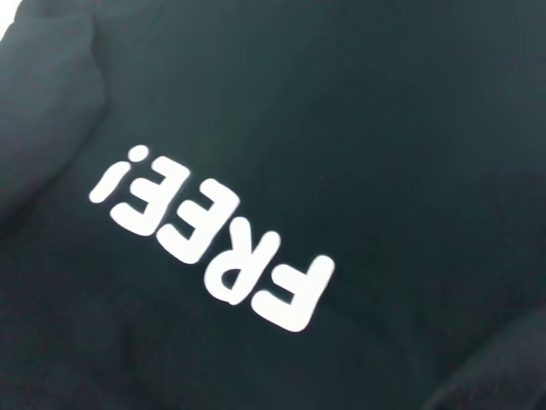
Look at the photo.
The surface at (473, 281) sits 0.272 metres from the camera.
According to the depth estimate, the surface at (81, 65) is 0.408 metres from the camera.
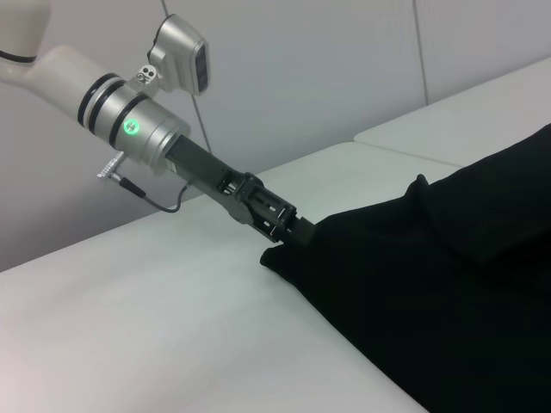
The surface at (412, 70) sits 0.909 metres from the camera.
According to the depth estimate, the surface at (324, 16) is 0.825 metres from the camera.
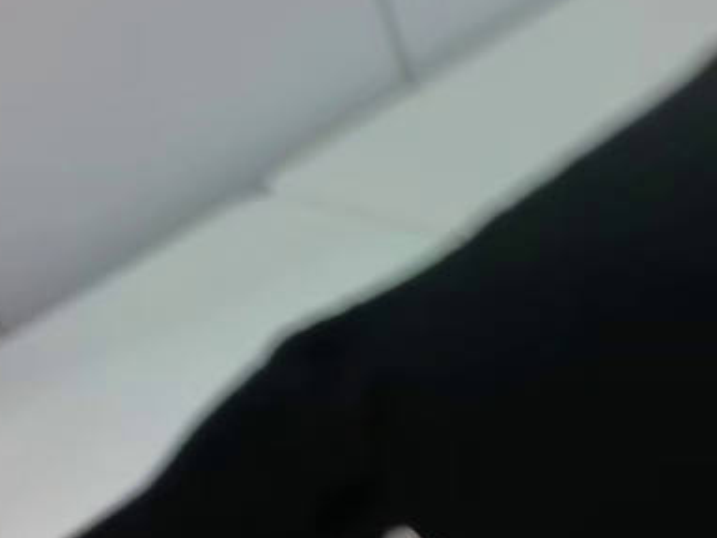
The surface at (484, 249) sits 0.655 metres from the camera.
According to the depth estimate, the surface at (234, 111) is 0.913 metres from the camera.
